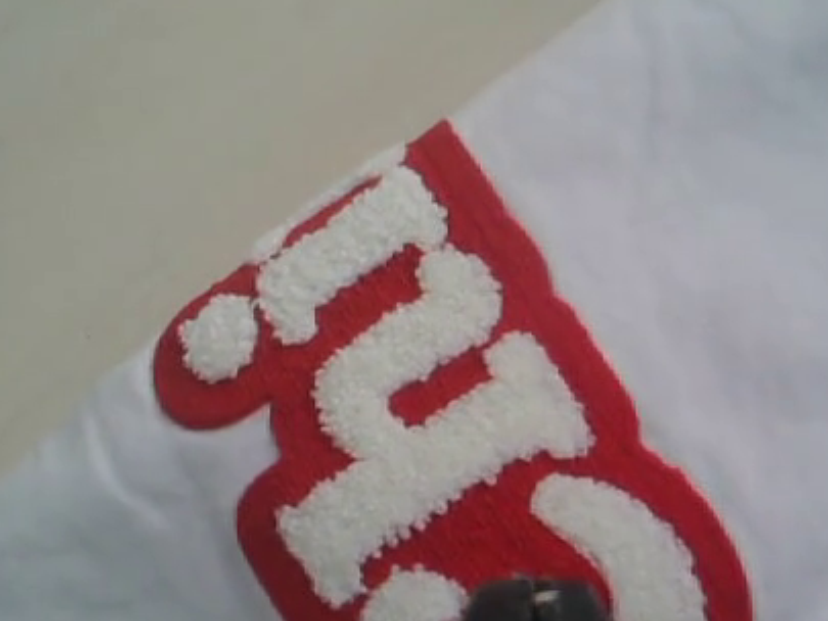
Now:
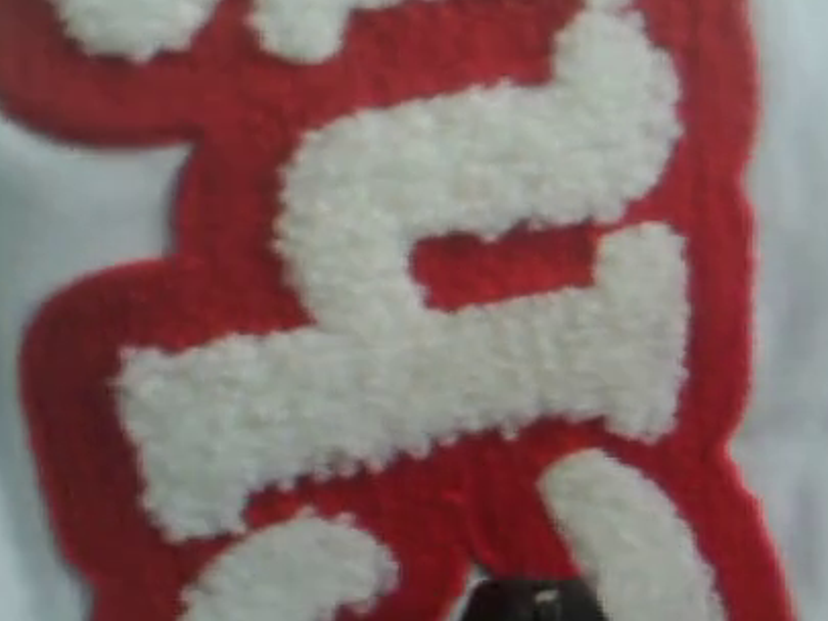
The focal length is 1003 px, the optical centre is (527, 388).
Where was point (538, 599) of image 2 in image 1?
on the gripper
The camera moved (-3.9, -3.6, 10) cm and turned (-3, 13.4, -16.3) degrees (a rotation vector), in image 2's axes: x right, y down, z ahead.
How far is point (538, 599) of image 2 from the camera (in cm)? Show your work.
Same point in image 1: it moves with the camera, so can't triangulate
Depth by eye ≈ 10.9 cm
